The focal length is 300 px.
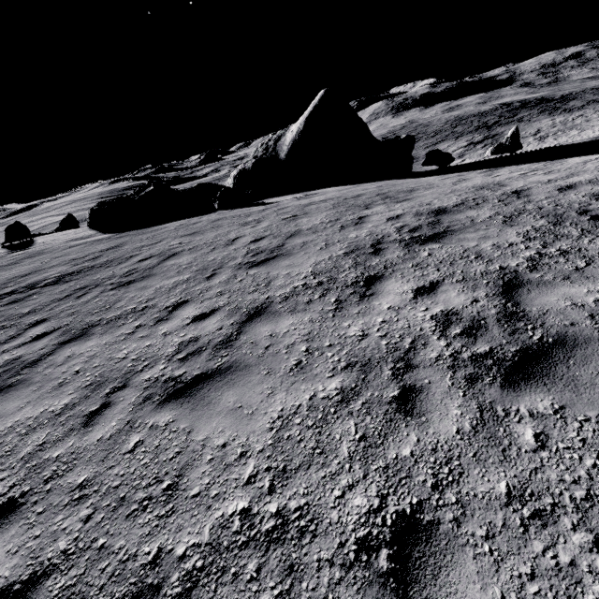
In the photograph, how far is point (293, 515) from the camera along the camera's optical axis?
8.20ft

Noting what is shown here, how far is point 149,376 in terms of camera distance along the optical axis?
4598 mm

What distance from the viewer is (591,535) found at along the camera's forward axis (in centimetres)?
198

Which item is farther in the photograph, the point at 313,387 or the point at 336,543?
the point at 313,387

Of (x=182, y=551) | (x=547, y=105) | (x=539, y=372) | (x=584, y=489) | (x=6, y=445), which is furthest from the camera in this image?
(x=547, y=105)

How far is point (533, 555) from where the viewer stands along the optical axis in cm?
197

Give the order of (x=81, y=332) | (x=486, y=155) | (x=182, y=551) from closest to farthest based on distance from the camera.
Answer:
(x=182, y=551), (x=81, y=332), (x=486, y=155)

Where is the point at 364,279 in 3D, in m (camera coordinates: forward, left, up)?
(5.71, -1.24, 0.38)

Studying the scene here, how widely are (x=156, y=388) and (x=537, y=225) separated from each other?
7.63 meters

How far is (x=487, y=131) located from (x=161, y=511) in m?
62.2

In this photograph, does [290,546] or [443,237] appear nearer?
[290,546]

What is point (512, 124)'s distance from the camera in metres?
47.1

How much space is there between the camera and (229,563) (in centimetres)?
231

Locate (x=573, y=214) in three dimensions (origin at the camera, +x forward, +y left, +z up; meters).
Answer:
(6.10, -5.57, 1.72)

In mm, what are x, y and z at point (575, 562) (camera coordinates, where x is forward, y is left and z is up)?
(1895, -1744, -1667)

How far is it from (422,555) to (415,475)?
1.80 feet

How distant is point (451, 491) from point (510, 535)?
41cm

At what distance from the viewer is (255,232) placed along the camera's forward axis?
1020cm

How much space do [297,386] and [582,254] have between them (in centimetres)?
501

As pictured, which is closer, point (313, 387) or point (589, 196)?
point (313, 387)

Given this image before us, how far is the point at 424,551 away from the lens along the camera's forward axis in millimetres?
2109

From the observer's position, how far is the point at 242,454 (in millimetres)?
3094

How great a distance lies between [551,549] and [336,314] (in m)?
3.42
